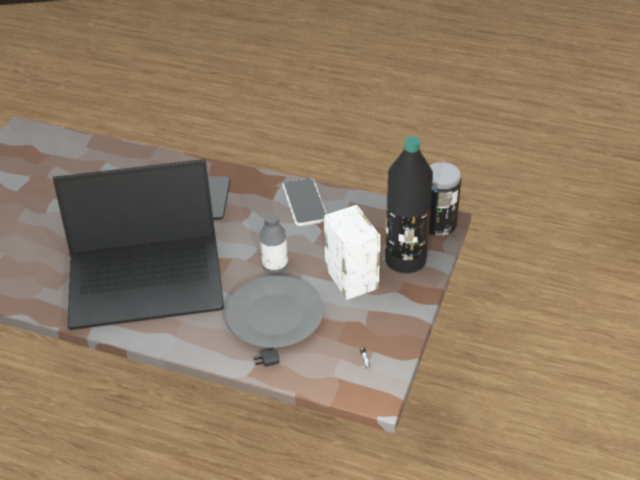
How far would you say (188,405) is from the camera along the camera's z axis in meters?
2.824

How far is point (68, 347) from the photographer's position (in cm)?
299.9

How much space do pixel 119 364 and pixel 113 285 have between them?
1.044m

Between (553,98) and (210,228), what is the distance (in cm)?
230.8

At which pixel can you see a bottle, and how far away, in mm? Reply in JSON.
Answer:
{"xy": [408, 209], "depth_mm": 1867}

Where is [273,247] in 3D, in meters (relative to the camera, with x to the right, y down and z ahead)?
(-0.094, 0.015, 1.939)

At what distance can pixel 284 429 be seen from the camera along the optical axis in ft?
9.034

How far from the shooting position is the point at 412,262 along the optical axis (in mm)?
1966

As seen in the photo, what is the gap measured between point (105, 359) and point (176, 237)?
3.456ft

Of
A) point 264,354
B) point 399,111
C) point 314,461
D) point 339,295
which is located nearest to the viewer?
point 264,354

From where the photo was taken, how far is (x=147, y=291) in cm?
194.7

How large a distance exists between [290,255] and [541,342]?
4.064 feet

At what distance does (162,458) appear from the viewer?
8.825 feet

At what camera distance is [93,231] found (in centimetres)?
200.5

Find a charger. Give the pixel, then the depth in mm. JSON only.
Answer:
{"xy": [268, 358], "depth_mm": 1802}

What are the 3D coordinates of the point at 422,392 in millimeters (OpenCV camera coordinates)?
(305, 454, 2841)

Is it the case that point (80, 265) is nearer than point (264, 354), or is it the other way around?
point (264, 354)

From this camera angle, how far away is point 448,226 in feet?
6.716

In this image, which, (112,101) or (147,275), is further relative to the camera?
(112,101)
